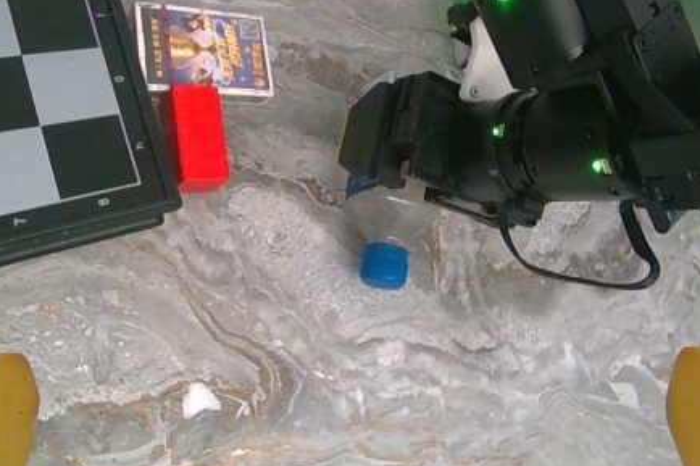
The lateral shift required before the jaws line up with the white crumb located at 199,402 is 3 in left.
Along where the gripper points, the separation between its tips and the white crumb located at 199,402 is 7 in.
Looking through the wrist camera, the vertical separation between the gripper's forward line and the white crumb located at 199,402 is 8 in down.
